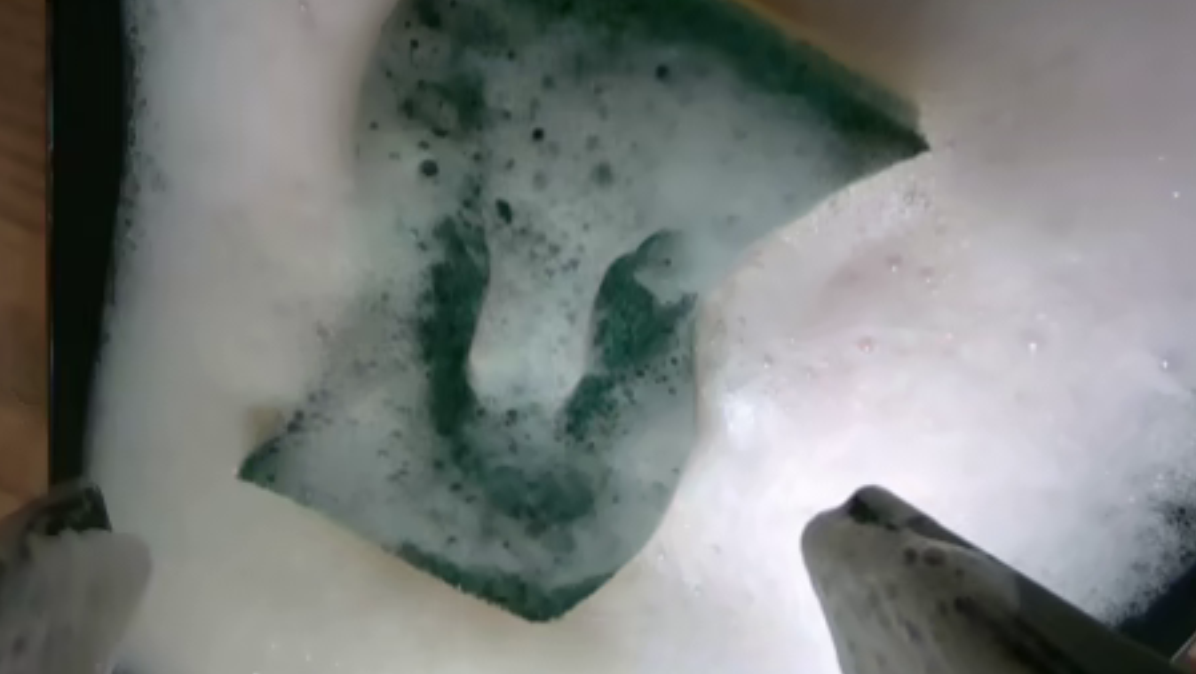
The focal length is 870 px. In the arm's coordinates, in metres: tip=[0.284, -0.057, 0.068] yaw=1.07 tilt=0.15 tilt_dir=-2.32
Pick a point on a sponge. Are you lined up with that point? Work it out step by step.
Sponge: pixel (576, 254)
Spot straight below the gripper: (513, 304)
Gap right in the image ≈ 0.009 m
Gap up in the image ≈ 0.010 m
Image right, in the arm's axes = (cos(yaw), sin(yaw)) = (cos(1.07), sin(1.07)) = (0.480, 0.877)
Image up, in the arm's axes = (-sin(yaw), cos(yaw)) = (-0.877, 0.480)
Move = gap right · image right + gap up · image up = 0.009 · (0.480, 0.877) + 0.010 · (-0.877, 0.480) = (-0.004, 0.013) m
Target = tip + move = (0.284, -0.057) + (-0.004, 0.013) = (0.280, -0.044) m
Distance to move = √((-0.004)² + 0.013²) = 0.014 m
Lined up (within 0.02 m)? 0.014 < 0.02, so yes
